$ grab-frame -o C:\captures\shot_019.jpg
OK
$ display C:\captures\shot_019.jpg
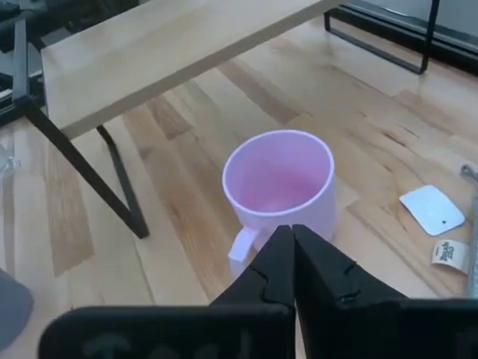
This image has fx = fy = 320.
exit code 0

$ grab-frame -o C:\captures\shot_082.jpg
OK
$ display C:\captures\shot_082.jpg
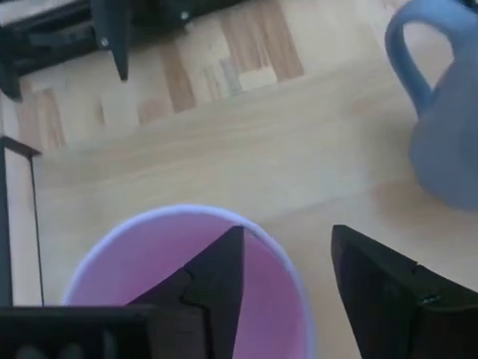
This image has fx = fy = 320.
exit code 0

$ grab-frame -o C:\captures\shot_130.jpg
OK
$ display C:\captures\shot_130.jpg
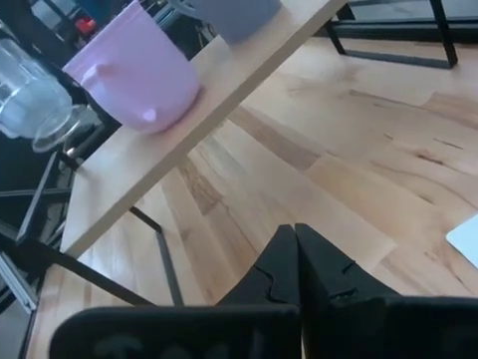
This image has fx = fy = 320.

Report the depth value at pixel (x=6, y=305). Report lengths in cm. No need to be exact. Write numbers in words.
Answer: Seventy-one centimetres
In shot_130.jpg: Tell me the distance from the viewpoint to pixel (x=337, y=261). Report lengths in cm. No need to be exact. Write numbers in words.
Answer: Seven centimetres
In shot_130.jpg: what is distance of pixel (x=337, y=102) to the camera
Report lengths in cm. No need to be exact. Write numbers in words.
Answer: Forty-three centimetres
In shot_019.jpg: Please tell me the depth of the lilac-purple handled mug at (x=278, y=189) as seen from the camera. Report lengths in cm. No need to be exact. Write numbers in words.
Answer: Thirty-one centimetres
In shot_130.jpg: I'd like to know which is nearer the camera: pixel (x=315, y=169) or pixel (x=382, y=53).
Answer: Pixel (x=315, y=169)
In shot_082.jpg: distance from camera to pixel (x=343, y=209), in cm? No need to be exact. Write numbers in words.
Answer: Nineteen centimetres
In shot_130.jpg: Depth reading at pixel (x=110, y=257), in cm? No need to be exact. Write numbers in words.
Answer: Fifty-six centimetres
